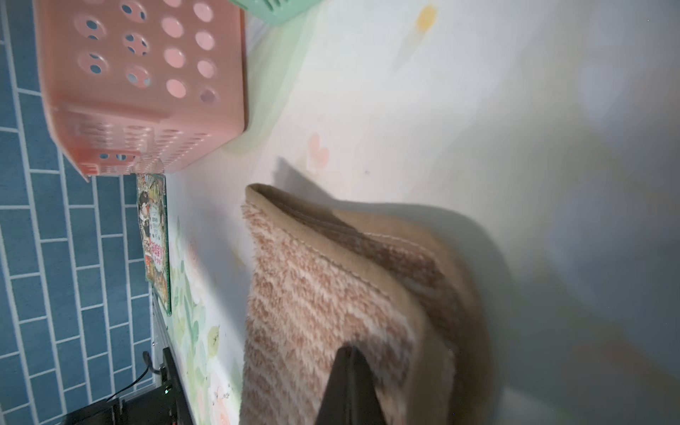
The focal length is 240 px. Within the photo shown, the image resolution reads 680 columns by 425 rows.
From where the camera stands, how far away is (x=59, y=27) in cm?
9.7

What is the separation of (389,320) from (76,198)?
682 mm

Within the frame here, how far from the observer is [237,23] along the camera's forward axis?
5.87 inches

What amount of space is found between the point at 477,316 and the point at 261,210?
0.094m

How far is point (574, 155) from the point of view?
5.0 cm

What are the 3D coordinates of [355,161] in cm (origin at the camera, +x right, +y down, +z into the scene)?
(0.5, -2.1, 9.3)

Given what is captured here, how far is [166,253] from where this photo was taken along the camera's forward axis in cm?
41.1

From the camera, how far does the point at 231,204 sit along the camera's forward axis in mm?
190

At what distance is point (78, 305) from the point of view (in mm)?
522

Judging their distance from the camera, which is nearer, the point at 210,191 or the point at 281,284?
the point at 281,284

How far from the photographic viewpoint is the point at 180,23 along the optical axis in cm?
12.7

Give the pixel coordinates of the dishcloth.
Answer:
(312, 294)

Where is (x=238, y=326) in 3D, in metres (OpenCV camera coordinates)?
(-0.085, 0.081, 0.195)

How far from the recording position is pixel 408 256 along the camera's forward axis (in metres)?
0.077

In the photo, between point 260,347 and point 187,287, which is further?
point 187,287

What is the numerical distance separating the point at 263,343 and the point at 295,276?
0.156 ft

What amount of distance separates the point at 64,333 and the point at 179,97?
0.714m

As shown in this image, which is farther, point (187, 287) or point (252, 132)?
point (187, 287)
